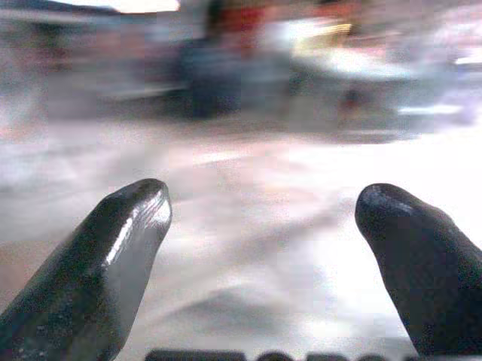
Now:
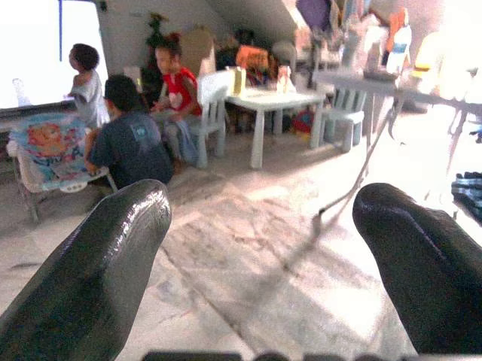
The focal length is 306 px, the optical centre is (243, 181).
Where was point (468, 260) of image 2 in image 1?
on the gripper
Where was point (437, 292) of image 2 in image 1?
on the gripper
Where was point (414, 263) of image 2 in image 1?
on the gripper
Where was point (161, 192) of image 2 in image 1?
on the gripper
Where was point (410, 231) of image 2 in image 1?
on the gripper
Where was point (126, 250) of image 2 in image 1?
on the gripper
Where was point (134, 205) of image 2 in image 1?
on the gripper
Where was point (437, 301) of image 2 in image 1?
on the gripper
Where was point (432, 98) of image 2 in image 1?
out of view
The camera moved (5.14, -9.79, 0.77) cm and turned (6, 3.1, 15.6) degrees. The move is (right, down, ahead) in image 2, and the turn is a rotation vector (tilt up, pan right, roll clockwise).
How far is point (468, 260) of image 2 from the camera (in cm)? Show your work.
Match in image 1: it moves with the camera, so can't triangulate
Estimated depth ≈ 6.3 cm
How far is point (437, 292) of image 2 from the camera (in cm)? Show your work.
Match in image 1: it moves with the camera, so can't triangulate
Estimated depth ≈ 6.7 cm
